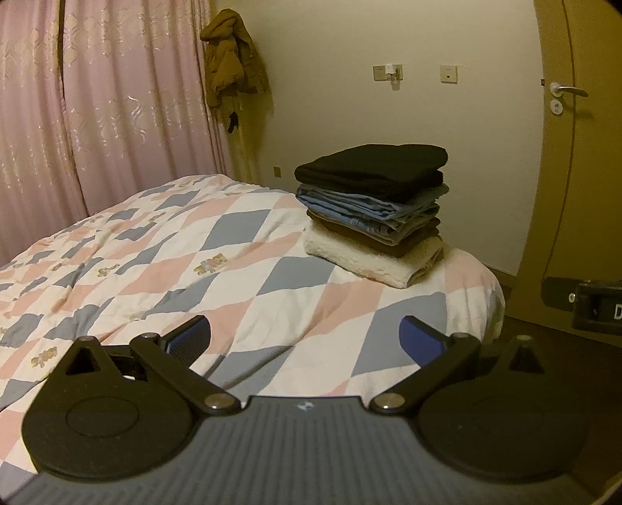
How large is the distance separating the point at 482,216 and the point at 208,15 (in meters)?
2.281

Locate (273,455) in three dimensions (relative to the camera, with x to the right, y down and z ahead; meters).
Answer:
(-0.006, 0.039, 0.045)

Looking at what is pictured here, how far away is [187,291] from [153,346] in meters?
0.546

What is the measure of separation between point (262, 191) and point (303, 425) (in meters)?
0.929

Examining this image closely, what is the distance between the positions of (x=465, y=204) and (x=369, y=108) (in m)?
0.751

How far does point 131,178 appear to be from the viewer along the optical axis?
1.677m

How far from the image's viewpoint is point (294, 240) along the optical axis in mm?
730

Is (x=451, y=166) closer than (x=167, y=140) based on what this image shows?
Yes

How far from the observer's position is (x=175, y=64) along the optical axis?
5.316ft

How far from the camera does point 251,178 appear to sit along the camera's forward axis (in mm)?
2421

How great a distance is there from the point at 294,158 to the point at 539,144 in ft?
5.399

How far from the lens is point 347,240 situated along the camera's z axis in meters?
0.585

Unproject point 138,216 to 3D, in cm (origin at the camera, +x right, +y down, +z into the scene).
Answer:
(-68.7, -13.7, 106.9)

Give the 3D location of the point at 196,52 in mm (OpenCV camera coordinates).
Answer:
(-771, -1415, 1637)

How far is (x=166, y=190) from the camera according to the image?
4.272 feet

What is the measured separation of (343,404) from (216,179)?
131.9 cm

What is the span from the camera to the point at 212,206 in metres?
0.847

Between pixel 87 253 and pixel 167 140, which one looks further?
pixel 167 140

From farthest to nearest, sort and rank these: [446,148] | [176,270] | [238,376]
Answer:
[446,148] > [176,270] > [238,376]

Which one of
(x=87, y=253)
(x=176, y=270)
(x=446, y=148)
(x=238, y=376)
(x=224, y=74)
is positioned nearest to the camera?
(x=238, y=376)

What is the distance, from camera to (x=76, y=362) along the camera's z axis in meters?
0.066

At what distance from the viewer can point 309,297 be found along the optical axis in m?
0.522

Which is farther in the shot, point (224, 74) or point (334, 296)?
point (224, 74)
